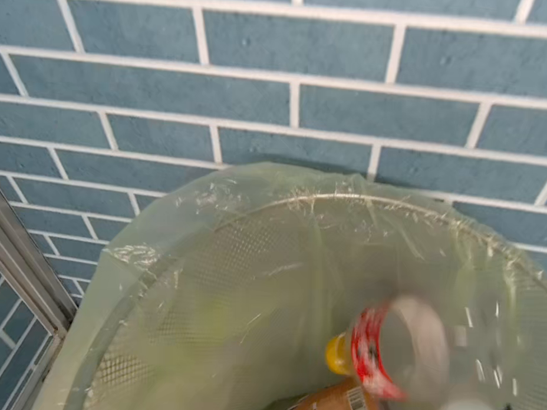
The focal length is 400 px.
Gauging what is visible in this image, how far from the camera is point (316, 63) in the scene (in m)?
0.258

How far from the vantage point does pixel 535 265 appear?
0.719 feet

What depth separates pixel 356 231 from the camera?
0.888ft

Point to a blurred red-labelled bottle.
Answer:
(391, 351)

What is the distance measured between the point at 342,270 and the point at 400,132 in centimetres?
10.3

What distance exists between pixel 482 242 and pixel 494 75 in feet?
0.318

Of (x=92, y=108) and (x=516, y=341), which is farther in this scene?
(x=92, y=108)

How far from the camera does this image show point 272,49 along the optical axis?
25.9cm

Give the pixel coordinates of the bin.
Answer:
(323, 199)

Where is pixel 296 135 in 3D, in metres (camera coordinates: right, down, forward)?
(0.018, -0.048, 0.300)

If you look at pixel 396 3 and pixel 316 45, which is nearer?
pixel 396 3

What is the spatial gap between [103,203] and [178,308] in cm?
20.8

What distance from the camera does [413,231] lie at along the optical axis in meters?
0.258

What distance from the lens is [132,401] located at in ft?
0.702

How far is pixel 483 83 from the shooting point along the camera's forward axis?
242mm

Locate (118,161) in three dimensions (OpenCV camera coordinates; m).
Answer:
(-0.137, -0.036, 0.360)

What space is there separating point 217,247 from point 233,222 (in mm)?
17

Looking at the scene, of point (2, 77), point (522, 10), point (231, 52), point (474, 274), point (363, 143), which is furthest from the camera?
point (2, 77)

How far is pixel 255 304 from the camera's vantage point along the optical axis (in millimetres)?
304
